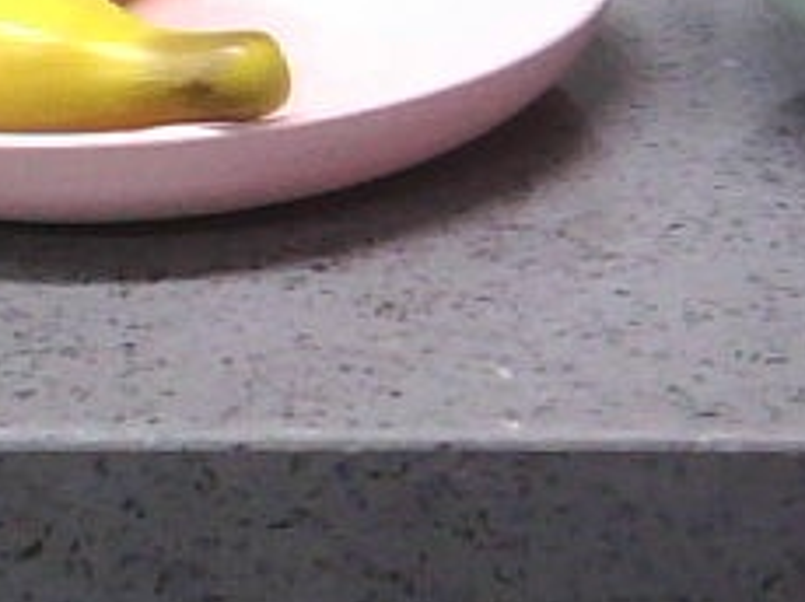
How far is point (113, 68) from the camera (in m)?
0.28
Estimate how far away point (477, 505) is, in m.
0.26
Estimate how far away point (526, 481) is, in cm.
25.4
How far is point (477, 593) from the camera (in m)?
0.26
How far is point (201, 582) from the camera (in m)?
0.26
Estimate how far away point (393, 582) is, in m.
0.26
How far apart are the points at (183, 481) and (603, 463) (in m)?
0.06
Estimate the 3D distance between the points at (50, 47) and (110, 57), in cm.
0.9
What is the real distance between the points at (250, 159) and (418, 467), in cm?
6.4
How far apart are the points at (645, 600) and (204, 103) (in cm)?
10.5
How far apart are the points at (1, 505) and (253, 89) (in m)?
0.07
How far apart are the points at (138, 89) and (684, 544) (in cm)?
11.3
